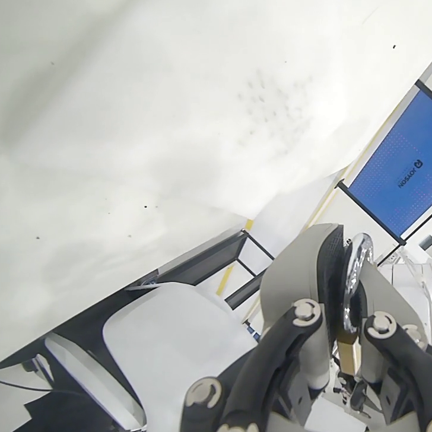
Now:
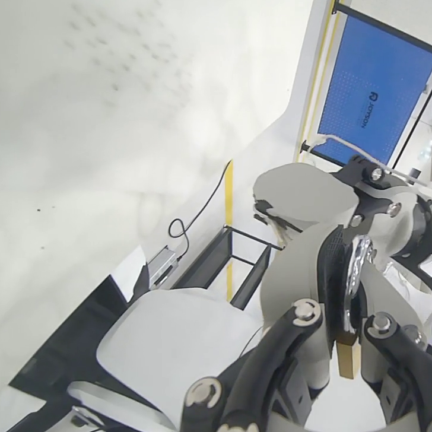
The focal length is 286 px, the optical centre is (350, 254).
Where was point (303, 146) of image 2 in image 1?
[339, 184]
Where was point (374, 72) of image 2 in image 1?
[426, 143]
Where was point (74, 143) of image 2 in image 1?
[201, 166]
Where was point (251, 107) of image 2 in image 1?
[329, 159]
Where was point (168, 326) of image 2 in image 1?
[179, 323]
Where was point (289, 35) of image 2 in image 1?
[381, 112]
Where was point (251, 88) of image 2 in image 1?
[336, 146]
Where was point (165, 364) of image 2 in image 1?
[163, 359]
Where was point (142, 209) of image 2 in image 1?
[214, 221]
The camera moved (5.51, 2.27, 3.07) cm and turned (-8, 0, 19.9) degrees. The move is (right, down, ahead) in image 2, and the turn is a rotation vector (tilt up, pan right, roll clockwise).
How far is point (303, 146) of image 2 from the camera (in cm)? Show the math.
In image 1: (339, 184)
Lens distortion: small
Corrected for the turn = (339, 184) rotated by (8, 0, -19.9) degrees = (307, 149)
Parallax in x = 307 - 303 = 4 px, too small to triangulate
Depth ≈ 360.1 cm
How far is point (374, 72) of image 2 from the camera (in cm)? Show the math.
In image 1: (426, 143)
Lens distortion: too large to triangulate
Depth ≈ 288.2 cm
